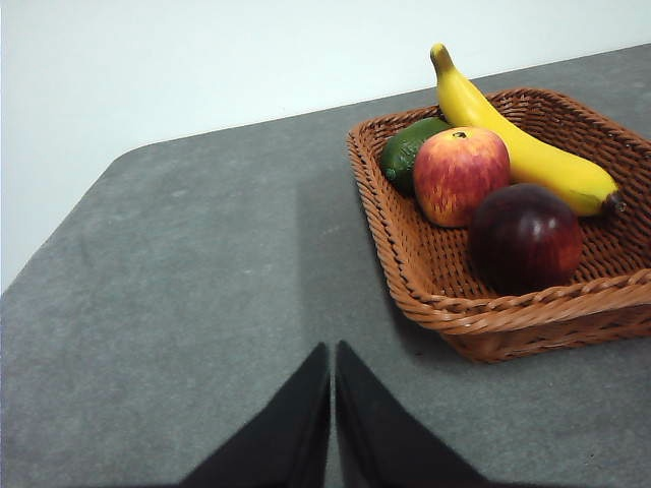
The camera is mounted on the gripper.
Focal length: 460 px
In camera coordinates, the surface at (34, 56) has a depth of 0.627 meters.
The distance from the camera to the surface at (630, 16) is 0.684 meters.
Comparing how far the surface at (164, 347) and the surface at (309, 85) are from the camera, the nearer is the surface at (164, 347).
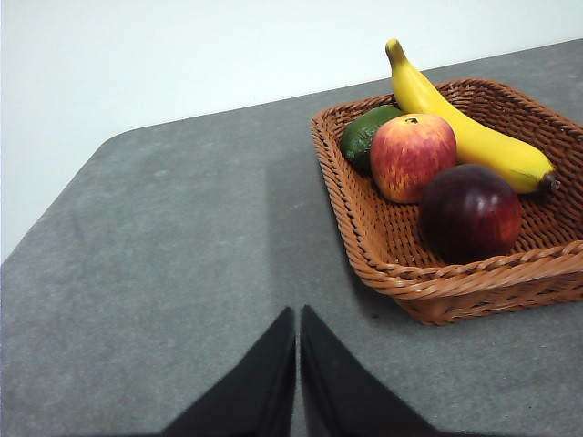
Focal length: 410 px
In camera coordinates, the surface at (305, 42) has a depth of 0.666 meters.
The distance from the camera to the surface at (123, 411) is 0.244 meters.
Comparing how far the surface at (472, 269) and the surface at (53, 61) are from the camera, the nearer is the surface at (472, 269).
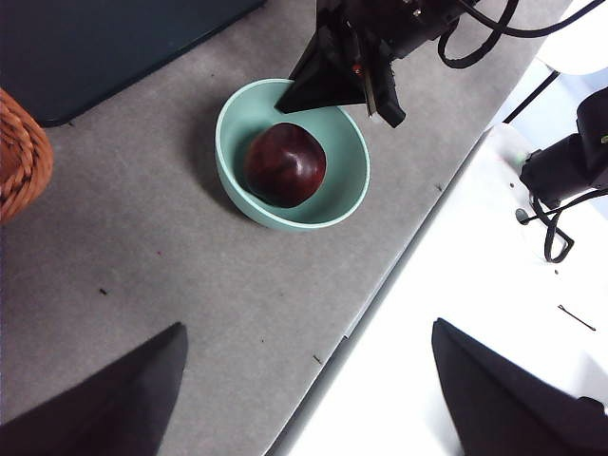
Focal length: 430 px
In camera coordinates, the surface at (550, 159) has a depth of 0.466 meters.
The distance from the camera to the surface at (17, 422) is 0.075 meters.
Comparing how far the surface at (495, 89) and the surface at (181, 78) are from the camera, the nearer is the surface at (181, 78).
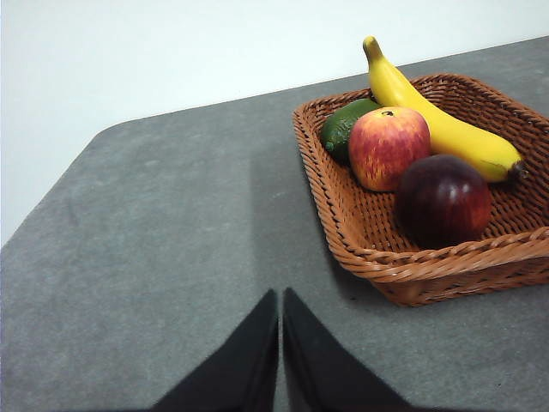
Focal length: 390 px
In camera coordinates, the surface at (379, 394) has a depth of 0.070 meters.
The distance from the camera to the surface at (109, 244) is 0.380 meters.
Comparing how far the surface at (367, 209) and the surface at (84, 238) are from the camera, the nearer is the surface at (367, 209).
